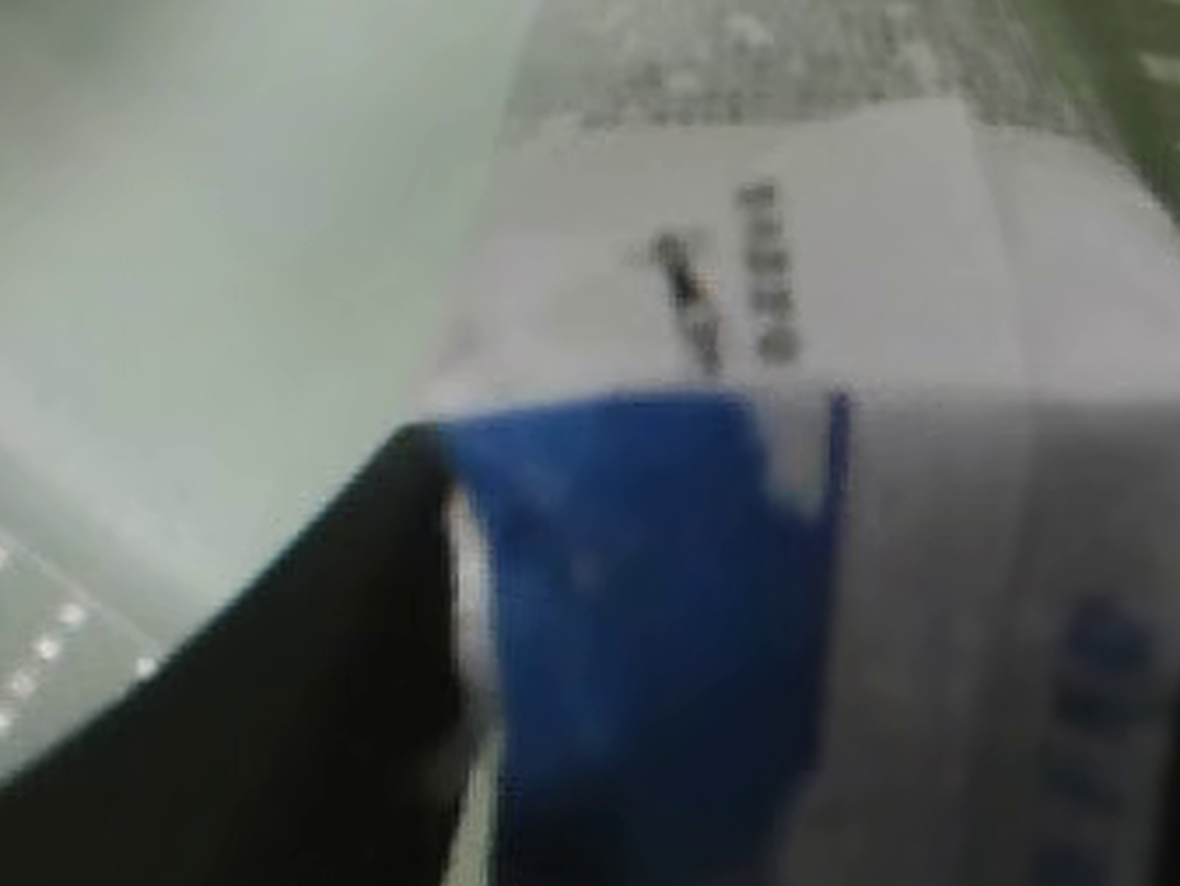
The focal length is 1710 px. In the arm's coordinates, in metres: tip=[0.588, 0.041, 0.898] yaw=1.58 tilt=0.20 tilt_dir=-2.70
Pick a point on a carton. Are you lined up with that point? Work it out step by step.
Carton: pixel (810, 478)
Going straight down, the gripper lands at: (764, 563)
Offset right in the image ≈ 0.004 m
Offset up in the image ≈ 0.020 m
Image right, in the arm's axes = (cos(yaw), sin(yaw)) = (cos(1.58), sin(1.58)) = (-0.009, 1.000)
Image up, in the arm's axes = (-sin(yaw), cos(yaw)) = (-1.000, -0.009)
Move = offset right * image right + offset up * image up = 0.004 * (-0.009, 1.000) + 0.020 * (-1.000, -0.009) = (-0.020, 0.004) m
New position = tip + move = (0.588, 0.041) + (-0.020, 0.004) = (0.568, 0.045) m
Length of the move = sqrt((-0.020)^2 + 0.004^2) = 0.02040 m
Lined up (within 0.02 m)? 0.02040 >= 0.02, so no
